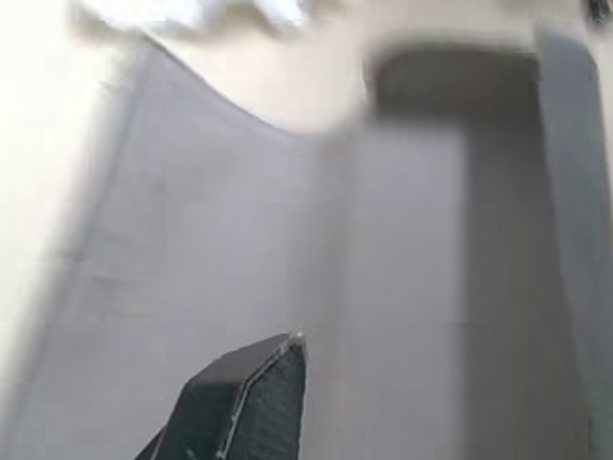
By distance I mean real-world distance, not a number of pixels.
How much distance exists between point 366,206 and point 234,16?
9.1cm

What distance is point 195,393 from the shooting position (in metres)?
0.079

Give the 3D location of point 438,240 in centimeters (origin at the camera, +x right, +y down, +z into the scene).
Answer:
(3.1, 0.2, 17.4)

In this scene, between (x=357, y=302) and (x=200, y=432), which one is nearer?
(x=200, y=432)

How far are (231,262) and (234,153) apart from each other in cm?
3.6

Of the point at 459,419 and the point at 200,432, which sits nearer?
the point at 200,432

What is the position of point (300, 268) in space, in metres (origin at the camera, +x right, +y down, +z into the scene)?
(-0.001, 0.009, 0.180)

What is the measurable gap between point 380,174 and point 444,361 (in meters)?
0.057

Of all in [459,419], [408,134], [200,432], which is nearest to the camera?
[200,432]

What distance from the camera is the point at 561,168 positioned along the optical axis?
0.144 m

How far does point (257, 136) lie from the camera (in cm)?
21.0

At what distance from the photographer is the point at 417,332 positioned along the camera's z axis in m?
0.160

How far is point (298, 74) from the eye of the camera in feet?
0.726

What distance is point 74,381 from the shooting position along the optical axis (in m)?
0.174

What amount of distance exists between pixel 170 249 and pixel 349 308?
50 millimetres

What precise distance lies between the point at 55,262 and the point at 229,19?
3.76 inches

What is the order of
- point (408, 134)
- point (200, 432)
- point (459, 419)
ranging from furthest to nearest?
point (408, 134) → point (459, 419) → point (200, 432)

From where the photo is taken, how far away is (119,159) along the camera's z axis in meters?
0.216

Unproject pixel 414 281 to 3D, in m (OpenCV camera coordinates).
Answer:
(0.025, 0.012, 0.169)

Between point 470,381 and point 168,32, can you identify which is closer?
point 470,381

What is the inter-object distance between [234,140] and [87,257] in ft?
0.162

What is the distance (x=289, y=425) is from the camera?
9.4cm

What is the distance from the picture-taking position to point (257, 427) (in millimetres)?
79
